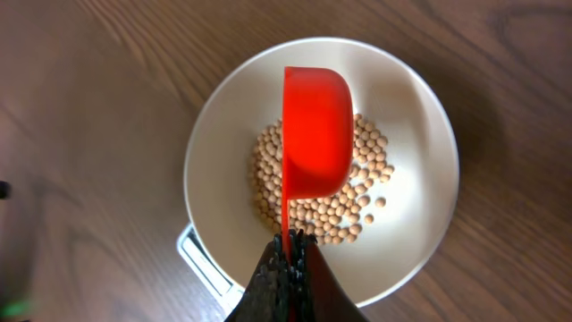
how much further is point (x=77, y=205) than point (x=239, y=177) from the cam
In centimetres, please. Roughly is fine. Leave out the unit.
12
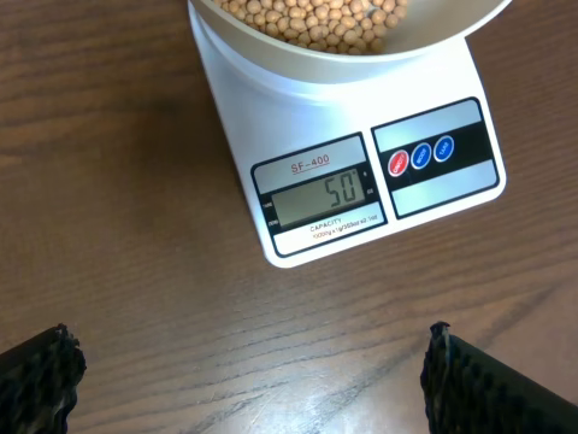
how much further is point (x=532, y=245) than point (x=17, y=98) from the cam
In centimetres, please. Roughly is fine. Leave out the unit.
3
